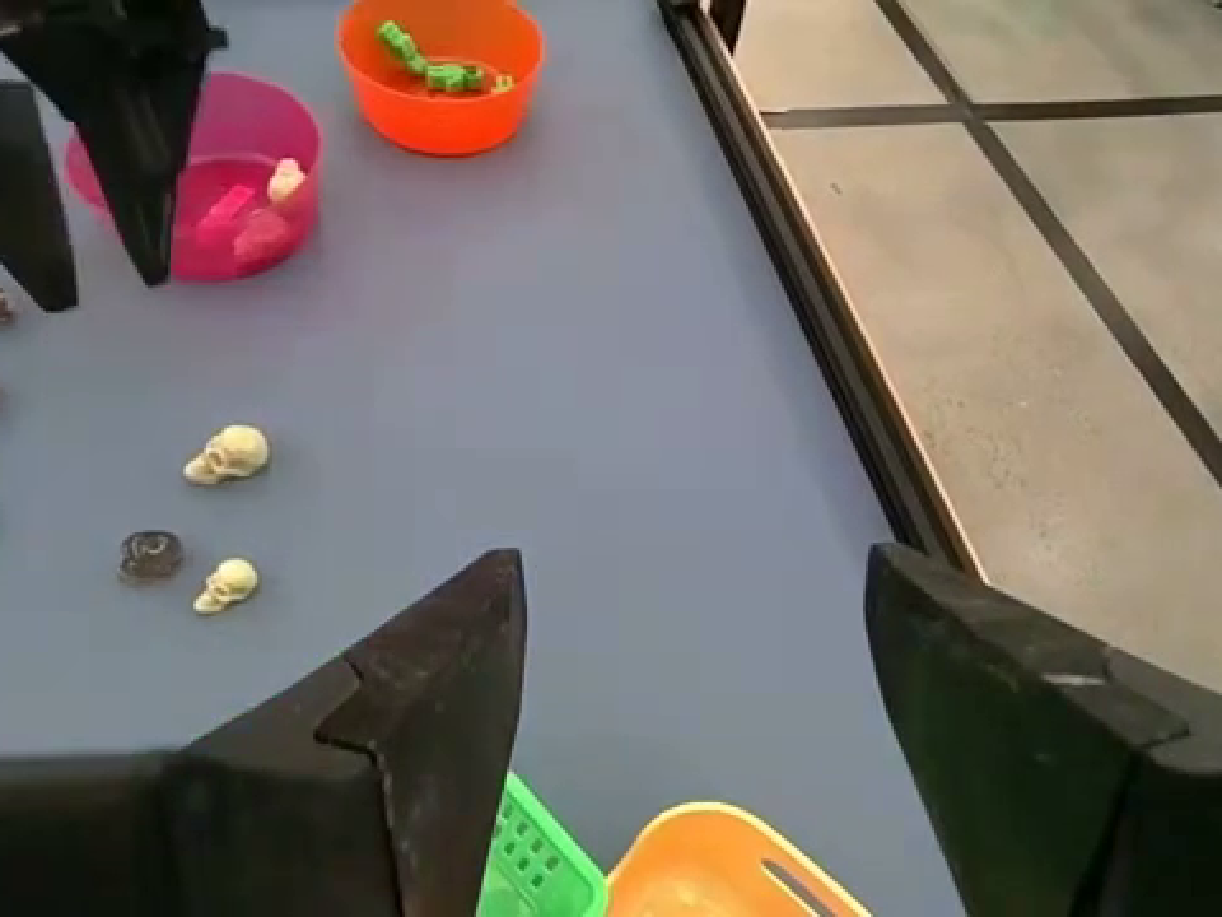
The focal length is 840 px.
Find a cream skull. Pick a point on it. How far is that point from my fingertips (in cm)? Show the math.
Where the fingertips would meet: at (695, 595), depth ≈ 10.9 cm
Cream skull: at (230, 457), depth ≈ 34.7 cm
Forward = object depth - fingertip depth = 34.7 - 10.9 = 23.8 cm
Right of the fingertips ≈ -17.1 cm
Down from the fingertips ≈ -1.7 cm
Distance = √(forward² + right² + down²) = √(23.8² + (-17.1)² + (-1.7)²) = 29.4 cm
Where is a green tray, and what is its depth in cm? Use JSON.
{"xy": [543, 877], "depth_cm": 26.9}
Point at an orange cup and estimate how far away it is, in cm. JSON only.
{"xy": [446, 136], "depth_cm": 47.0}
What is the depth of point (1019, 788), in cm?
7.4
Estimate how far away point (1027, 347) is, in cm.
158.2
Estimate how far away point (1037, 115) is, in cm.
201.7
